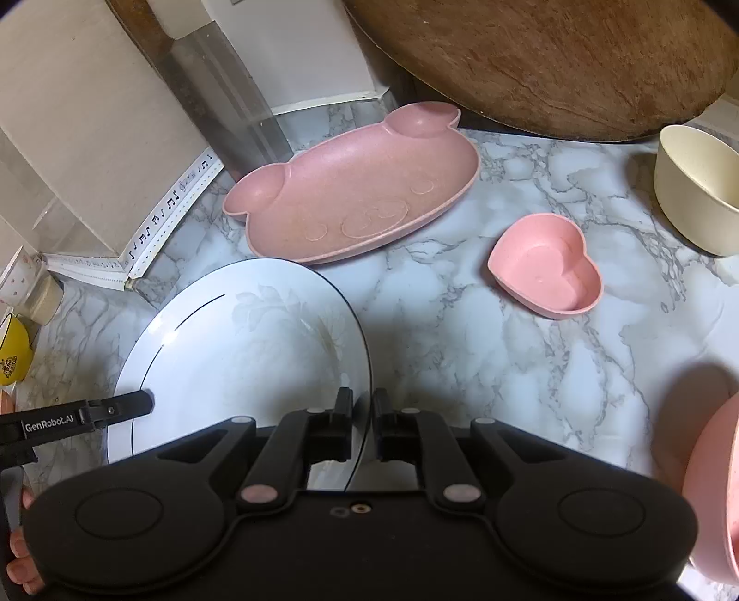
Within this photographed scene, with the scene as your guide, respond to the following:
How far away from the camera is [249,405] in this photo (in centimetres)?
18.7

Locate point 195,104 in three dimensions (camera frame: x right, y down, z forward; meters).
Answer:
(-0.157, -0.196, 0.250)

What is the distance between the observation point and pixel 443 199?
24.3 cm

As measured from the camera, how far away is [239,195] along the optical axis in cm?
30.4

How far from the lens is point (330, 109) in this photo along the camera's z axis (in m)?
0.311

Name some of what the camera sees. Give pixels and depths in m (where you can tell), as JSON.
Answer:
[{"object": "pink pig-shaped dish", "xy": [356, 194], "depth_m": 0.284}, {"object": "round wooden board", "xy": [554, 60], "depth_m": 0.191}, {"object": "cream bowl", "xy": [698, 190]}, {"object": "yellow cup", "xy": [14, 352]}, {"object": "small pink heart-shaped bowl", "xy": [548, 268], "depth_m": 0.193}]

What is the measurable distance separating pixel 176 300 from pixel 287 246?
9.6cm

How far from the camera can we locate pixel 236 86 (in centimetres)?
27.7

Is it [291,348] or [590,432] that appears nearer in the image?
[590,432]

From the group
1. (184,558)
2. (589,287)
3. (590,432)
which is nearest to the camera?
(184,558)

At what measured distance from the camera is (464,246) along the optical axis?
0.743ft

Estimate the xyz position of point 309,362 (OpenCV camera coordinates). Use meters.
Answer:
(-0.029, 0.026, 0.183)

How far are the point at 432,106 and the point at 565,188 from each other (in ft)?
0.501

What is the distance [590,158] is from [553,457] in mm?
290

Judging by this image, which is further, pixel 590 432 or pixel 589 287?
pixel 589 287

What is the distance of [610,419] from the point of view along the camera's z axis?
14.0 cm

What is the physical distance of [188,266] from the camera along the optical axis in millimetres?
290

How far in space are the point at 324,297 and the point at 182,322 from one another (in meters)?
0.110
